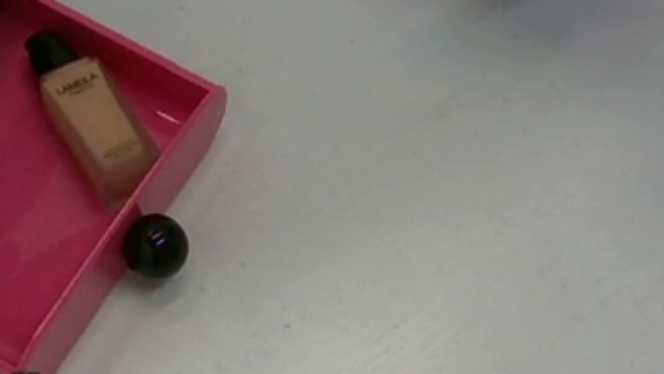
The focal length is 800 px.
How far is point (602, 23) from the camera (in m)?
0.476
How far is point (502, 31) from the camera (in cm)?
46.9
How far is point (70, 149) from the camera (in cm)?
40.1
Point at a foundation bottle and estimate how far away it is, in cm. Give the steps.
Position in the image: (94, 118)
Edges: (57, 131), (116, 91)
Apparent size = √((116 − 57)² + (131 − 91)²) = 71 px
True size ≈ 3.4 cm
Depth = focal length × true size / apparent size = 800 × 3.4 / 71 = 38.3 cm
